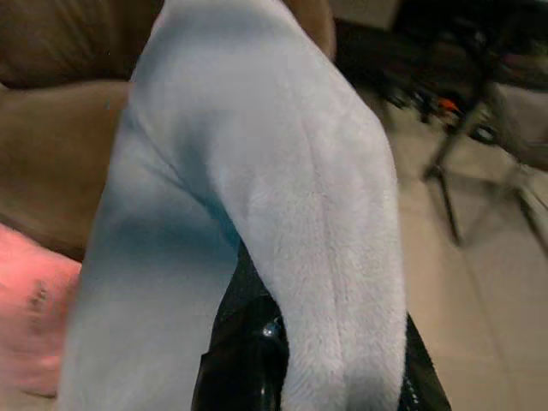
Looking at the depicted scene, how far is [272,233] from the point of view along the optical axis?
0.06 meters

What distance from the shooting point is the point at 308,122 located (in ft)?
0.25

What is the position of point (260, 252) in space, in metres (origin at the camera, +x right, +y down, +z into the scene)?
(-0.002, 0.009, 0.062)

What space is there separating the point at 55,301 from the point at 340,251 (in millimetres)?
739

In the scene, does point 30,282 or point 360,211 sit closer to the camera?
point 360,211

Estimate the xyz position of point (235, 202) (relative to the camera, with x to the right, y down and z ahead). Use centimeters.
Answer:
(-0.8, 0.0, 6.9)

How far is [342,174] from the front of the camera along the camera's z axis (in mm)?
67

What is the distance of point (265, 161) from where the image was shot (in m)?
0.07

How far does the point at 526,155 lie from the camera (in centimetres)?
94.3

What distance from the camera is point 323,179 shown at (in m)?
0.07

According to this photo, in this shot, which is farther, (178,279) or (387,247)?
(178,279)

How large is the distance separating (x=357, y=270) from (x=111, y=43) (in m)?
1.08

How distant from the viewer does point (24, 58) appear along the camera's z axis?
89.5cm

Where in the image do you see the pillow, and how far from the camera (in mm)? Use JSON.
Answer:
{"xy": [258, 171], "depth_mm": 68}

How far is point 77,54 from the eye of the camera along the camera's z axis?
3.065 feet

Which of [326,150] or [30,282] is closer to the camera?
[326,150]
